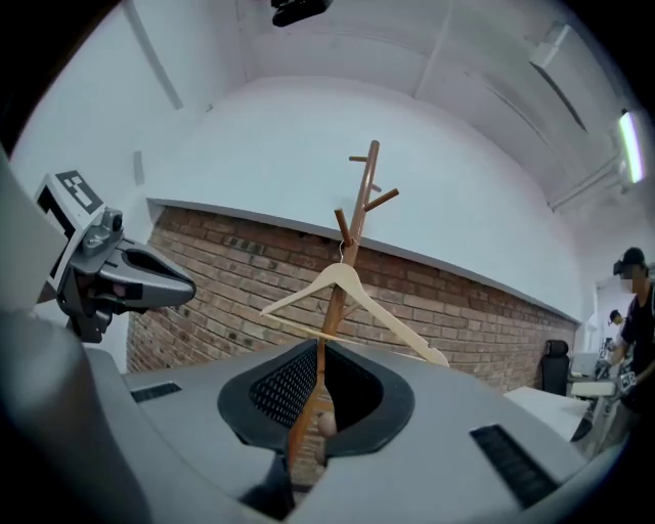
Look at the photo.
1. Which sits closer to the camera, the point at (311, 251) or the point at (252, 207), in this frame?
point at (252, 207)
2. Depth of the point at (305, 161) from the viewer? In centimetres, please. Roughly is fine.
65
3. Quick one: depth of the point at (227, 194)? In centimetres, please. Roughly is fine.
60
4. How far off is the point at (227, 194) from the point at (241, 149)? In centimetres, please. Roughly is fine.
32
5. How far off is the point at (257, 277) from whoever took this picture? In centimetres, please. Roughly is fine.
65
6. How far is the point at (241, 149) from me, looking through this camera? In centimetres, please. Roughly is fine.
68
